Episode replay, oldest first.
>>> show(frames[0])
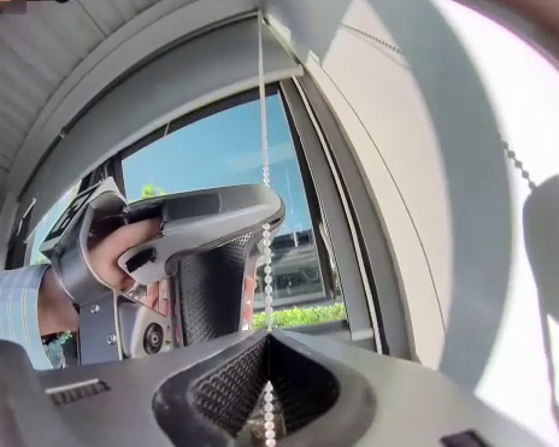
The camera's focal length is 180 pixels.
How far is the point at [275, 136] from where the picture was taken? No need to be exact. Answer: 66cm
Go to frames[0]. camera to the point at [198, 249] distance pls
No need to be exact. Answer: 11cm
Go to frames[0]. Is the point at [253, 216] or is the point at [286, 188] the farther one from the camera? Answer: the point at [286, 188]
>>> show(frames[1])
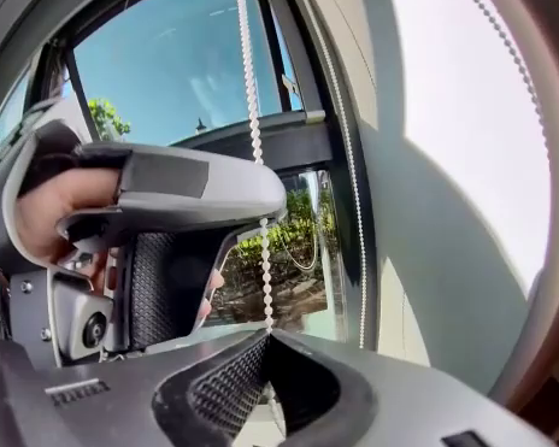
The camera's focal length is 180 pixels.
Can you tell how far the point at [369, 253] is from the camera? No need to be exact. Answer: 29cm
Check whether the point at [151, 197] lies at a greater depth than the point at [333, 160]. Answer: no
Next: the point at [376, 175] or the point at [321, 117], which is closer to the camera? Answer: the point at [376, 175]
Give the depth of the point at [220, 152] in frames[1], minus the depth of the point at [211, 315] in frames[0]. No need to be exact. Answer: 20cm
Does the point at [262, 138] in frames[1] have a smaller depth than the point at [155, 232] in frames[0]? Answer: no
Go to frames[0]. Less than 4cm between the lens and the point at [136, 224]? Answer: no
